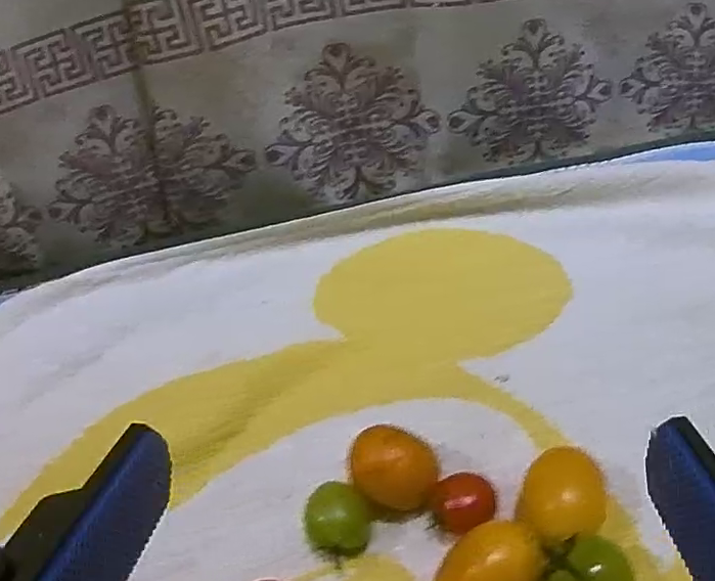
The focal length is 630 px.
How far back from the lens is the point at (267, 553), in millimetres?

251 mm, roughly.

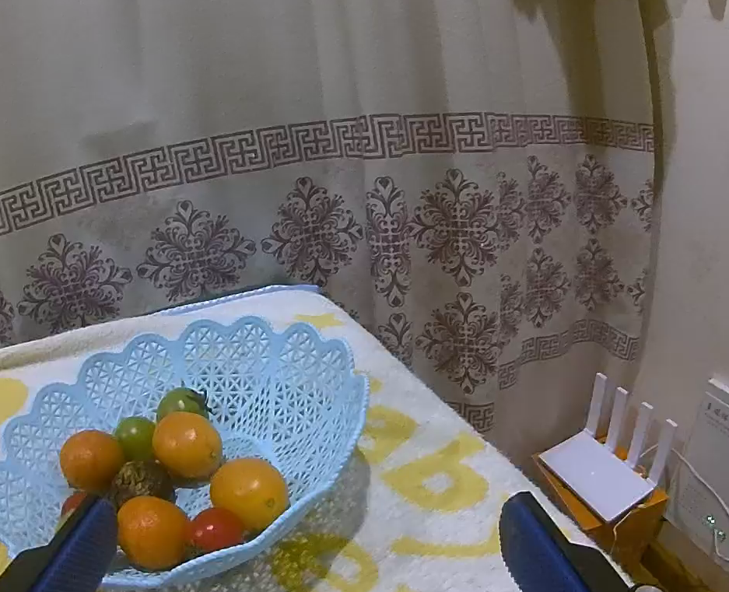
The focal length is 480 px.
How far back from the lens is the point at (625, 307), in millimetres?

825 mm, roughly.

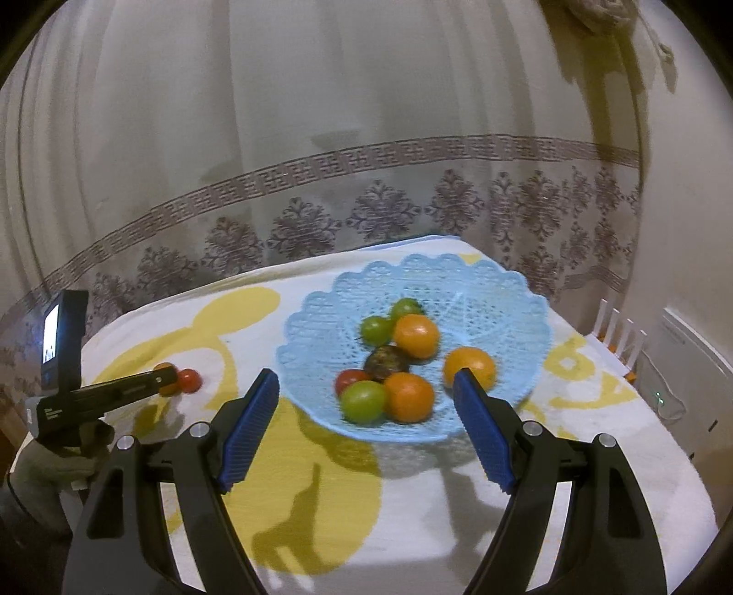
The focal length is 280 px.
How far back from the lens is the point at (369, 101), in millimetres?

414 mm, roughly.

